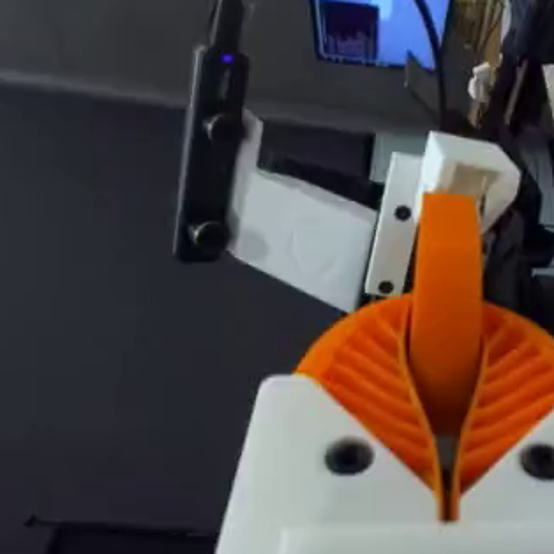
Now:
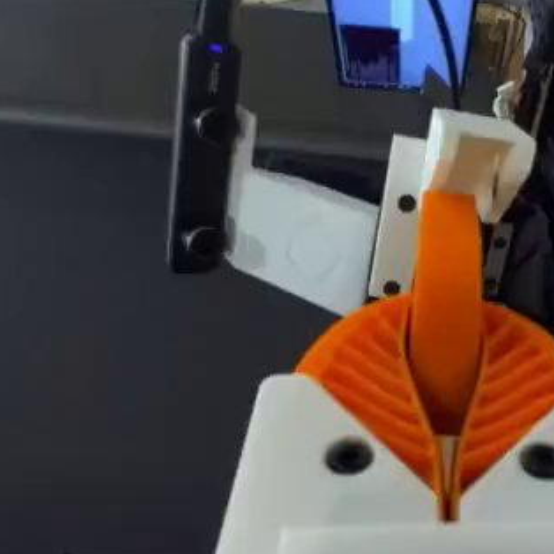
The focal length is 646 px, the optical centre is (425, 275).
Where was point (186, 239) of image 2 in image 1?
[193, 232]
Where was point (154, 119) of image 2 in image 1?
[118, 80]
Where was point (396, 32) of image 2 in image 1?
[375, 9]
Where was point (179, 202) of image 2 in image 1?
[186, 198]
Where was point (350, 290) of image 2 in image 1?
[346, 286]
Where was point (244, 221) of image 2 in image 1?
[247, 217]
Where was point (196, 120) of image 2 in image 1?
[208, 125]
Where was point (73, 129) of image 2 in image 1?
[37, 89]
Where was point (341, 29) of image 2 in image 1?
[320, 2]
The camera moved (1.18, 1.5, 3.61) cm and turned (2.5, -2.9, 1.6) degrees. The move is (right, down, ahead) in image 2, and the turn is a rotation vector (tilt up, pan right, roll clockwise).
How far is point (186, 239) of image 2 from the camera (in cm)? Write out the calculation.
Same point in image 1: (193, 232)
Lens distortion: small
Corrected for the turn = (193, 232) rotated by (-2.5, 2.9, -1.6) degrees = (229, 267)
Parallax in x = 229 − 186 = 43 px
Pixels from centre = 229 − 425 = -196 px
Depth = (focal length × move right − pixels from centre × move ahead) / parallax = (646 × 1.18 − (-196) × 3.61) / 43 = (762.28 − (-707.56)) / 43 = 1469.84 / 43 = 34.2 cm
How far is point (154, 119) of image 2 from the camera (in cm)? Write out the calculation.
Same point in image 1: (118, 80)
Lens distortion: small
Corrected for the turn = (118, 80) rotated by (-2.5, 2.9, -1.6) degrees = (156, 122)
Parallax in y = 122 − 119 = 3 px, too small to triangulate
Depth ≈ 314.2 cm
